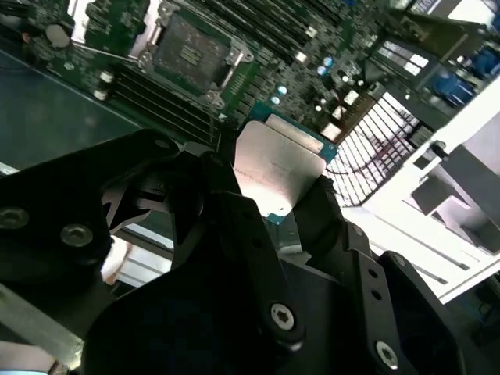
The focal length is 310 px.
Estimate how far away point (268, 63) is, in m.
0.298
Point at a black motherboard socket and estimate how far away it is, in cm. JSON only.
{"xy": [188, 51], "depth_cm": 29.2}
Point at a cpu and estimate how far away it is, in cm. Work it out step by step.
Location: (279, 166)
Endpoints: (239, 136), (310, 189)
Apparent span = √((310 − 239)² + (189 − 136)²) = 89 px
Actual span ≈ 4.3 cm
Depth = focal length × actual span ÷ apparent span = 310 × 4.3 ÷ 89 = 15.0 cm
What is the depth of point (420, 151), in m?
0.180
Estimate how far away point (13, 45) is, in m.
0.307
